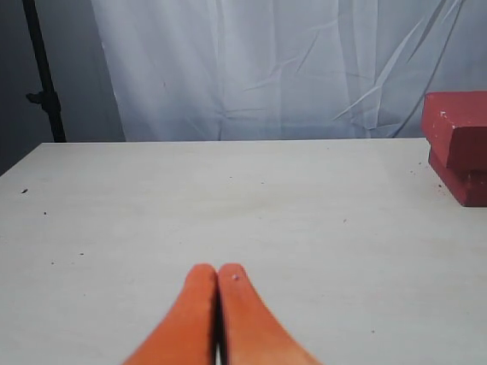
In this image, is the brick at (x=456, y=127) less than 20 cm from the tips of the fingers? no
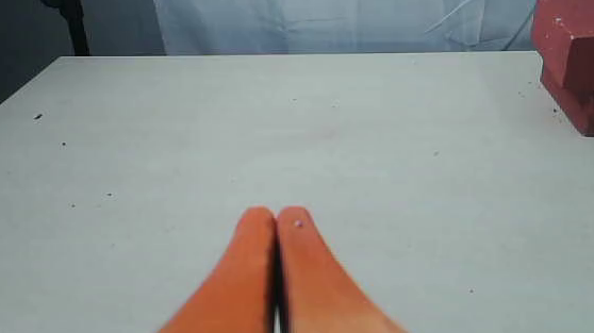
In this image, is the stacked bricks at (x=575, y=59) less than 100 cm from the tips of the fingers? yes
